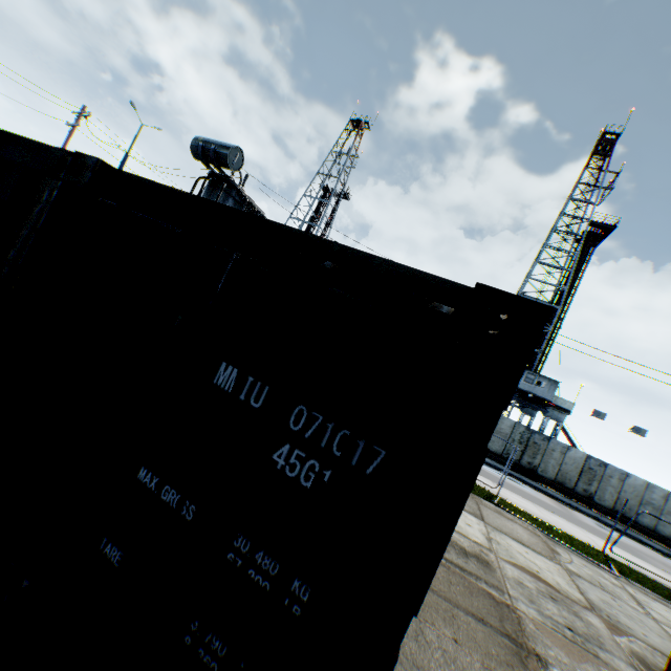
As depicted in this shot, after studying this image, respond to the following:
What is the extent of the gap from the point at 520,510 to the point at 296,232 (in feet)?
48.2

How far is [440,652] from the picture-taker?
378 cm

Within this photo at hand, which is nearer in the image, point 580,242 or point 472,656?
point 472,656

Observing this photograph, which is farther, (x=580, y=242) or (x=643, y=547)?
(x=580, y=242)

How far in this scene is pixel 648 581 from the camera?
35.6 ft

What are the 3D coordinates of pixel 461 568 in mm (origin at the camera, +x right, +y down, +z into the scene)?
(2256, 4166, 5992)

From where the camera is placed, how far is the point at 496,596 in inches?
221

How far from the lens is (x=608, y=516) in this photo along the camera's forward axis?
906 inches

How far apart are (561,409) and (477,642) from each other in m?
30.6

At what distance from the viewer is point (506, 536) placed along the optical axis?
8992 millimetres

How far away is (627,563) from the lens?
38.7 ft

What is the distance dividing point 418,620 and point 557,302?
37542 millimetres

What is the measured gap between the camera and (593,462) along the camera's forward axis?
2380cm

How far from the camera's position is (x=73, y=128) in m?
20.8

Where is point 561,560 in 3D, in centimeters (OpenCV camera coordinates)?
(612, 610, 909)

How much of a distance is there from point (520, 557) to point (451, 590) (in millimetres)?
4026

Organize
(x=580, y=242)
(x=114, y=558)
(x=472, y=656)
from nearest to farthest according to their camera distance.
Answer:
(x=114, y=558), (x=472, y=656), (x=580, y=242)

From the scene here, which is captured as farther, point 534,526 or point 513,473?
point 513,473

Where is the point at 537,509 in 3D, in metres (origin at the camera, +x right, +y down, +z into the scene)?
(8.84, 7.60, 14.69)

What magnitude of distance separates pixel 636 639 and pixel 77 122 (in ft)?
106

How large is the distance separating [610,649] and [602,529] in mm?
17195

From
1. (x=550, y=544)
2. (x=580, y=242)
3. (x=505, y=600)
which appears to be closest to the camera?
(x=505, y=600)

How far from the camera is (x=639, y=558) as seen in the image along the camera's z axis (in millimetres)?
15352
